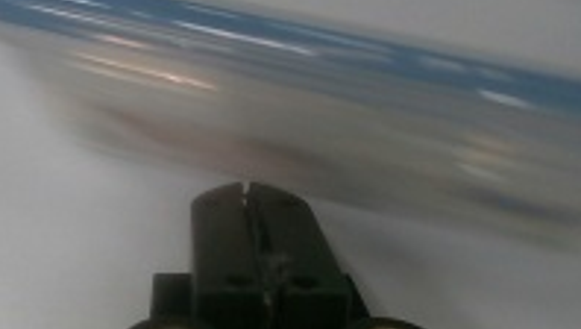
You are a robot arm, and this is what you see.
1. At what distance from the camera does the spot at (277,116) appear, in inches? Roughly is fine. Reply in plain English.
The z-distance from the camera to the spot at (277,116) is 5 inches.
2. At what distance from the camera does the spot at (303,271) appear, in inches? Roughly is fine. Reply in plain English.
The z-distance from the camera to the spot at (303,271) is 3 inches.
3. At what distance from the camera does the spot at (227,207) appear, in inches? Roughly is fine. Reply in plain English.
The z-distance from the camera to the spot at (227,207) is 4 inches.
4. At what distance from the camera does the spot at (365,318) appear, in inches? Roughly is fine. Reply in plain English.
The z-distance from the camera to the spot at (365,318) is 3 inches.
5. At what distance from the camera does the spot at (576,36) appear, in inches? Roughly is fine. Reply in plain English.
The z-distance from the camera to the spot at (576,36) is 6 inches.
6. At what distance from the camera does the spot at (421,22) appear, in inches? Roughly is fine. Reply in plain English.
The z-distance from the camera to the spot at (421,22) is 6 inches.
